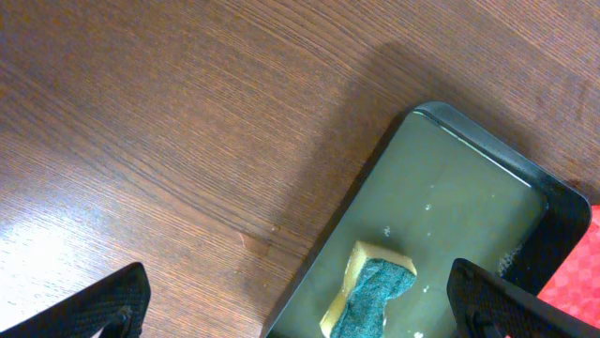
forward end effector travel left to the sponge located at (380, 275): 119 mm
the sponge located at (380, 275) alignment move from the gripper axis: 67 mm right, then 119 mm down
